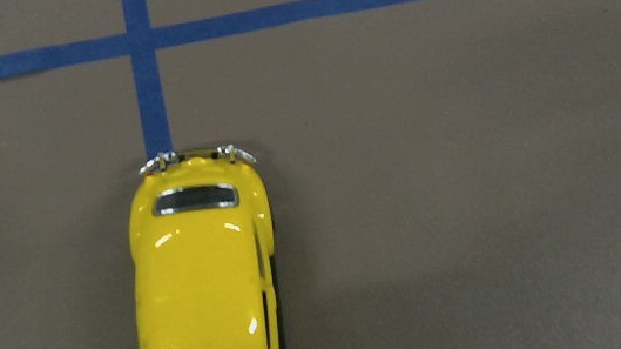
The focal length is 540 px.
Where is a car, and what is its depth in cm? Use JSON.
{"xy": [202, 229], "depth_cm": 16.7}
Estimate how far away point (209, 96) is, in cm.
21.8
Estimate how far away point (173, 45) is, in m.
0.23
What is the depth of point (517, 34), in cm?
23.1
